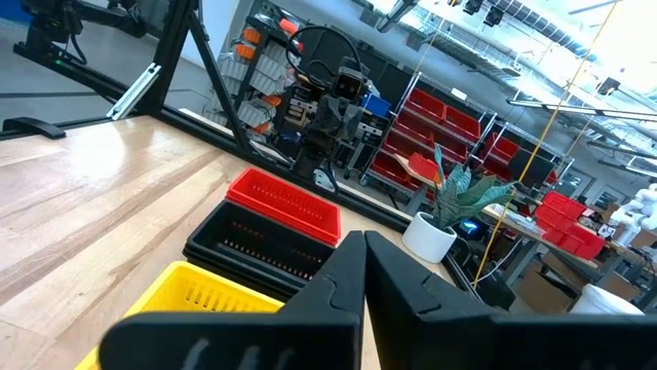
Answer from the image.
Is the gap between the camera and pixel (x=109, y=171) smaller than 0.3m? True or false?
false
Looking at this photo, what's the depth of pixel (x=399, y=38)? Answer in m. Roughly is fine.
Approximately 4.19m.
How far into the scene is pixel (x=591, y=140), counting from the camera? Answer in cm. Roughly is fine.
The camera is 410cm from pixel (x=591, y=140).
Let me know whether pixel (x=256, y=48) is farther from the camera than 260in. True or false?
false
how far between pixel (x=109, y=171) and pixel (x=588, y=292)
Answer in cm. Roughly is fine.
Around 339cm.
